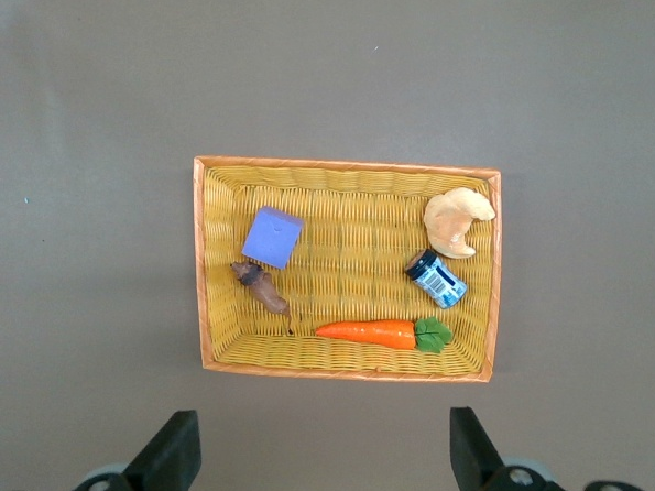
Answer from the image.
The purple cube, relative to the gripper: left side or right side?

left

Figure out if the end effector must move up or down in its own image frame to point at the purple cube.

up

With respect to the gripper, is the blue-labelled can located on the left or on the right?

right

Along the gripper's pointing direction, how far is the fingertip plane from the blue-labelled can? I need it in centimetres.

about 40.6 centimeters

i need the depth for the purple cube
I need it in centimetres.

about 54.5 centimeters

